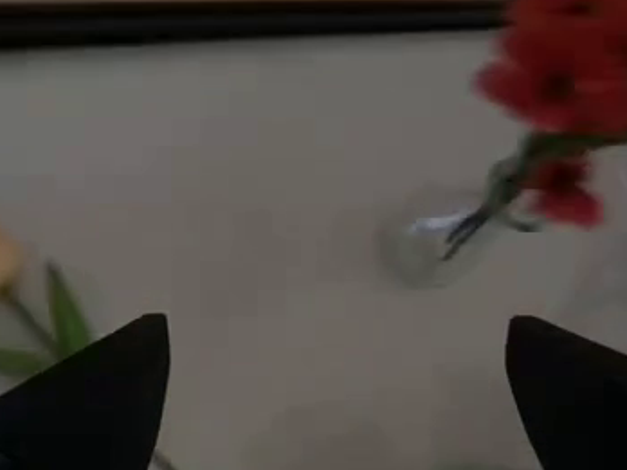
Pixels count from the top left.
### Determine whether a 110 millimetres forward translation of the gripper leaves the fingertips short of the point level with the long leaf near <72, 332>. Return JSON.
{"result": true}

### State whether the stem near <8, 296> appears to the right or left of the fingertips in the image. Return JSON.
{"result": "left"}

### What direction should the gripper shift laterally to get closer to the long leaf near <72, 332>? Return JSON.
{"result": "left"}

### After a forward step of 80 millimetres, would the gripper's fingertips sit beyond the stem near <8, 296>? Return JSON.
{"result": false}

